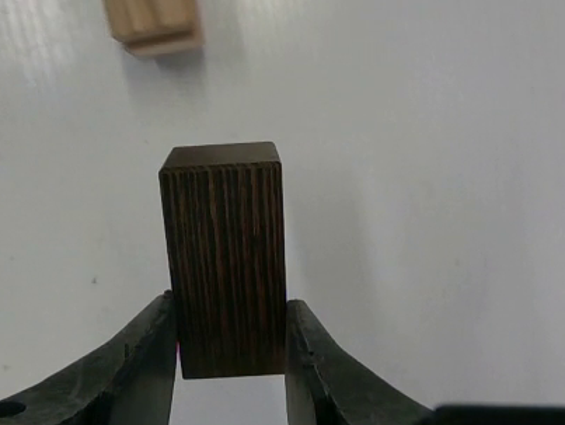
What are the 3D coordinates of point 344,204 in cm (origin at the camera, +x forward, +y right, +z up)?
(27.6, 3.0, 0.4)

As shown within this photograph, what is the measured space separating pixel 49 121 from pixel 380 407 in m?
0.228

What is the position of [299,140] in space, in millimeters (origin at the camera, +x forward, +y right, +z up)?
(268, 8, 34)

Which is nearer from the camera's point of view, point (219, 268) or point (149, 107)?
point (219, 268)

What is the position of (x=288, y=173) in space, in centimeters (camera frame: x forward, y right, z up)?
(27.1, 0.2, 1.9)

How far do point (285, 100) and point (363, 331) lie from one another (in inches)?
4.95

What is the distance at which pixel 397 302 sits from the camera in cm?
28.9

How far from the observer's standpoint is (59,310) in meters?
0.272

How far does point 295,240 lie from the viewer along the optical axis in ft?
0.911

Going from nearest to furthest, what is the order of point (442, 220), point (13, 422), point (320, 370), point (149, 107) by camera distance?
point (13, 422), point (320, 370), point (149, 107), point (442, 220)

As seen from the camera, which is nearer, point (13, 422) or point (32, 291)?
point (13, 422)

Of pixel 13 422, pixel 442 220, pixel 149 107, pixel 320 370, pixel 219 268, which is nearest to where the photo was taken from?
pixel 13 422

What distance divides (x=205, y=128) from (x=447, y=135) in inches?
4.63

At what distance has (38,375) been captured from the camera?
27.8 cm

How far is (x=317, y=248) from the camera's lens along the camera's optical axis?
280 mm

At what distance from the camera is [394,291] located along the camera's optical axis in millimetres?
288

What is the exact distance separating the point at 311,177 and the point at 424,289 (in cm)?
8.4

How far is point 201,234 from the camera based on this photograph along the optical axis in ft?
0.439

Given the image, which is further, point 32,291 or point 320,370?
point 32,291

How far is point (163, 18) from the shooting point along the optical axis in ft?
0.639

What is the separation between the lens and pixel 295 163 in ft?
0.887

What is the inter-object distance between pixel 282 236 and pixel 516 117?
7.39 inches
